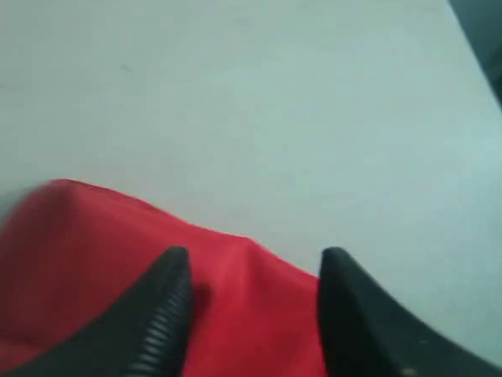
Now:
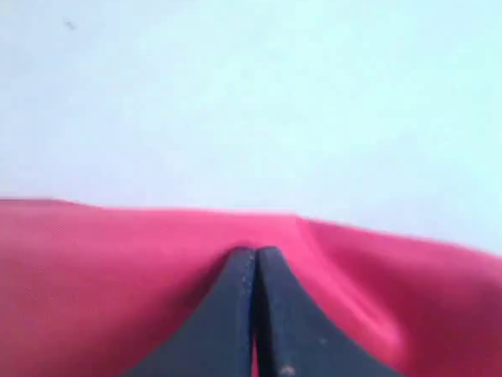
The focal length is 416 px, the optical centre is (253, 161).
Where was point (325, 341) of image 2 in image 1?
on the gripper
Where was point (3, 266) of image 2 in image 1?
[88, 193]
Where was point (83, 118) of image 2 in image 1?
[133, 121]
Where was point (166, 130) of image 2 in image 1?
[179, 137]
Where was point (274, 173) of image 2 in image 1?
[233, 173]
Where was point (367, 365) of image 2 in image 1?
on the gripper
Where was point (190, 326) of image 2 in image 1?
on the gripper
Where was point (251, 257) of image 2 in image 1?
on the gripper
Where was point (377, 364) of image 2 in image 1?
on the gripper
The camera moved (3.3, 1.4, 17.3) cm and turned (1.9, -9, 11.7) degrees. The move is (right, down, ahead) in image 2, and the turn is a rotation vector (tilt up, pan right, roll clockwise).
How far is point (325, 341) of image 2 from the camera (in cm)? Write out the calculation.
Same point in image 1: it moves with the camera, so can't triangulate
Estimated depth ≈ 7.2 cm
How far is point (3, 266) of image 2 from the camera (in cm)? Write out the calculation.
Same point in image 1: (88, 193)
Lens distortion: small
With the camera's turn undone = (88, 193) rotated by (-1.9, 9, -11.7) degrees = (169, 230)
Disparity in x = 169 − 3 = 166 px
Pixels from centre = 169 − 253 = -84 px
Depth = (focal length × move right − pixels from centre × move ahead) ÷ disparity = (416 × 3.3 − (-84) × 17.3) ÷ 166 = (1372.8 − (-1453.2)) ÷ 166 = 2826 ÷ 166 = 17.0 cm
